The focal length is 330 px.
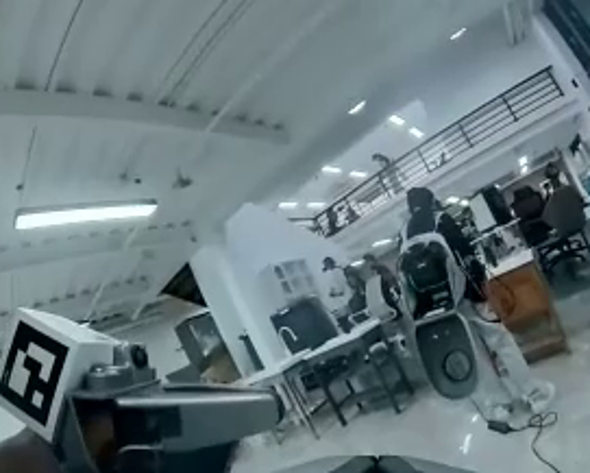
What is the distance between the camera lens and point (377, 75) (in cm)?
286.8

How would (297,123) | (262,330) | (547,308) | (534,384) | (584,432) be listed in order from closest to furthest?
(584,432) < (534,384) < (547,308) < (297,123) < (262,330)

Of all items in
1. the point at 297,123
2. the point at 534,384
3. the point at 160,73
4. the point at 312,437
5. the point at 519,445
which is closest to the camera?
the point at 519,445

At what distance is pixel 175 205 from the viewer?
390.6cm

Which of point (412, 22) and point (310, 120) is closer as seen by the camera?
point (412, 22)

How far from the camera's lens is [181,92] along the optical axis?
2.464 metres

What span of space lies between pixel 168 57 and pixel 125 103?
0.427 meters

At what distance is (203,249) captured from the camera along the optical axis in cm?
454.5

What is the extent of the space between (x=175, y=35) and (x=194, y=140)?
111.8cm

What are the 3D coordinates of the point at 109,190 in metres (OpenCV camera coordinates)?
(-1.743, -0.461, 3.088)

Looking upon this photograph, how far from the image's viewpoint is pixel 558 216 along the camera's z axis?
225.8 centimetres

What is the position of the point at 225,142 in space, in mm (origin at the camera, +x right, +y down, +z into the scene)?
(-672, -891, 3227)

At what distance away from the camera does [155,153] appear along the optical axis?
2.943 meters

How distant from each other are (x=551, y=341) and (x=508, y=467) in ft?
4.068

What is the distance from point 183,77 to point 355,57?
57.20 inches

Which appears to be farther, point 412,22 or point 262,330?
point 262,330

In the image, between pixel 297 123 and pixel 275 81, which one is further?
pixel 297 123

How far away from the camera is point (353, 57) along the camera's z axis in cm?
280.9

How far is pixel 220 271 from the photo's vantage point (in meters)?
4.307

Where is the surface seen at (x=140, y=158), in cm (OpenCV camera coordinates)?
(-134.5, -69.4, 288.8)

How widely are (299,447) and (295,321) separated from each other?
4.700 feet

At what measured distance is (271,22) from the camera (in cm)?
216.7

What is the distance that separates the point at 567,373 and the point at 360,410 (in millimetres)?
2071
